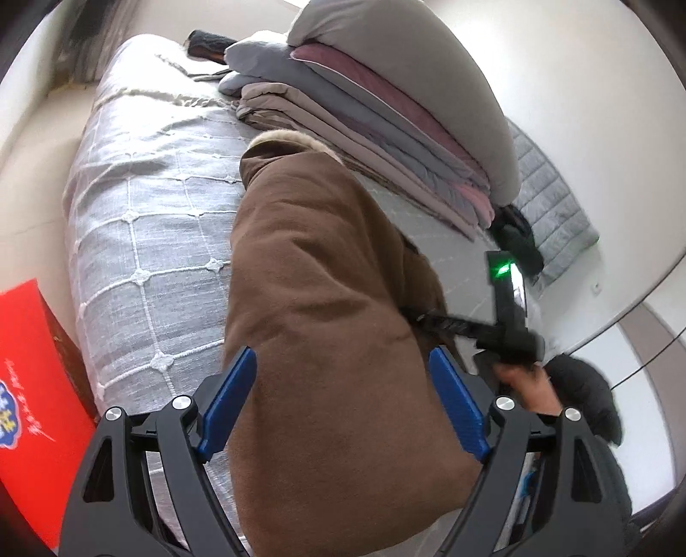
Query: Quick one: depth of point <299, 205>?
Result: It's about 20.8 cm away.
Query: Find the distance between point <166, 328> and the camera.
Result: It's about 16.8 cm away.
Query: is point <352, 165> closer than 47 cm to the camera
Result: No
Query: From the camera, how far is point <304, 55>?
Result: Depth: 41.0 cm.
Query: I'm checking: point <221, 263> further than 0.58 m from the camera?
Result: No
